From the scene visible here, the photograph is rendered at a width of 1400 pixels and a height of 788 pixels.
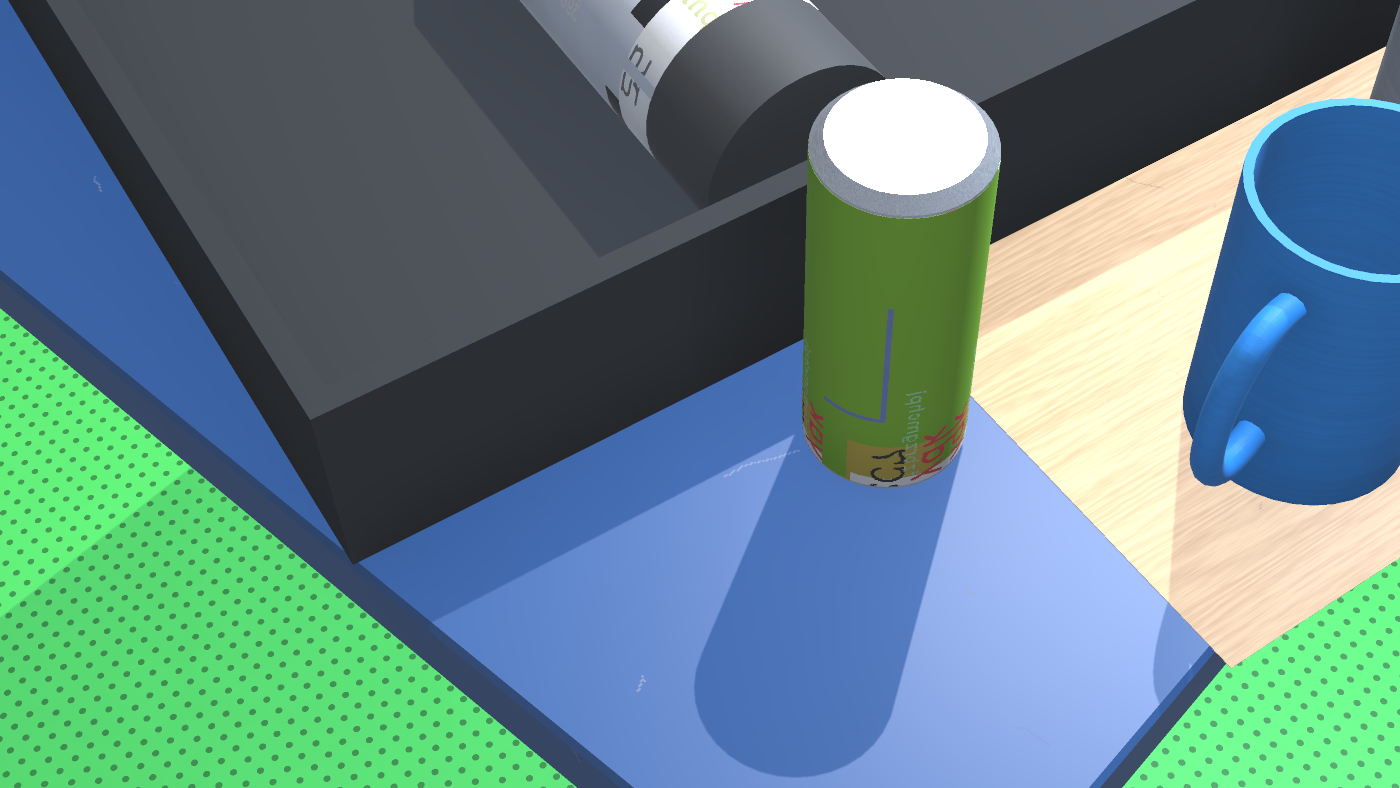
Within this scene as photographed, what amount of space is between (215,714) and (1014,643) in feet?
3.255

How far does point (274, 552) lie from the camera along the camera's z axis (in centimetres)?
156.4

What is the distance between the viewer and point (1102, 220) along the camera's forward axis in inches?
28.04

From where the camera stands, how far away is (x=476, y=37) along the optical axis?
2.544 feet

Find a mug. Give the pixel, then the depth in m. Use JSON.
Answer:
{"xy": [1305, 313], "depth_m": 0.571}

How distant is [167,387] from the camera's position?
0.677 meters

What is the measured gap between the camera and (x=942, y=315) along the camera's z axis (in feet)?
1.891

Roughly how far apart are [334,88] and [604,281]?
20.9cm

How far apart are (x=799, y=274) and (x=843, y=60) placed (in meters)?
0.071

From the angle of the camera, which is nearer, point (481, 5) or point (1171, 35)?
point (1171, 35)

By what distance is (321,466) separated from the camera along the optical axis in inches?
23.41

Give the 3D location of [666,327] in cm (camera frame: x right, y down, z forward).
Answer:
(-1.1, -2.1, 63.5)

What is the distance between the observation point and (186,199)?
0.627 metres

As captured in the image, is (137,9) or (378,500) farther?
(137,9)

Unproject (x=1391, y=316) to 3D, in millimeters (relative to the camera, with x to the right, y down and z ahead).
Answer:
(193, -22, 563)

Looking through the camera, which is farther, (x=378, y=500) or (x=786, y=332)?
(x=786, y=332)

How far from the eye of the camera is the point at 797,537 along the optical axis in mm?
633
